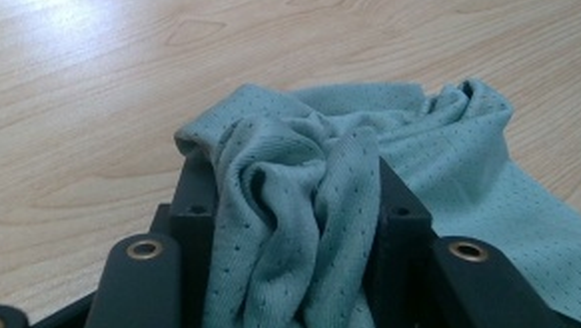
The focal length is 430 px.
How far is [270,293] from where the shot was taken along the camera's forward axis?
75 millimetres

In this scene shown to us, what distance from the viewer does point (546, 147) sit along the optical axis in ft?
0.63

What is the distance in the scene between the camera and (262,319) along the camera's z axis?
0.243ft

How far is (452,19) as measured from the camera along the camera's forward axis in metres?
0.24

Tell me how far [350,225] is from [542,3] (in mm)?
243

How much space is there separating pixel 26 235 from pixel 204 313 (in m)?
0.09

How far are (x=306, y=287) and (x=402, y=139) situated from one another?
0.144ft

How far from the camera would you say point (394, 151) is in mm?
101

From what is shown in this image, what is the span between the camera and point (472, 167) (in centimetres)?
10.3

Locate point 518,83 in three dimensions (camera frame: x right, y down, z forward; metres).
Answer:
(0.106, -0.038, 0.214)

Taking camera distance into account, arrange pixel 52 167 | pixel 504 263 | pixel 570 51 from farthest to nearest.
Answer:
pixel 570 51 > pixel 52 167 > pixel 504 263

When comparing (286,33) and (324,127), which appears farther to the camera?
(286,33)

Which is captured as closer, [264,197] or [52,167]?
[264,197]

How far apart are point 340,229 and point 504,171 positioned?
61 mm

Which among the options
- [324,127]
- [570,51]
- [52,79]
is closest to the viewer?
[324,127]

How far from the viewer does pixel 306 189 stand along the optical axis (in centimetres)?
8.2

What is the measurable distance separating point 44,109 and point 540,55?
23.3 centimetres

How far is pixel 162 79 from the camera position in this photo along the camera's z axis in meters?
0.18

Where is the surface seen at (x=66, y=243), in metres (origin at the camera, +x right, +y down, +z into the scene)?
(-0.072, 0.026, 0.133)

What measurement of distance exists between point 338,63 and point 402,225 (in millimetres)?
141

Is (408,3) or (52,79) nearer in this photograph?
(52,79)

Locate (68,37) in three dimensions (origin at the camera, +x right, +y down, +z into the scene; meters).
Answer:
(-0.101, -0.058, 0.187)

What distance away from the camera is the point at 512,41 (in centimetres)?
23.3
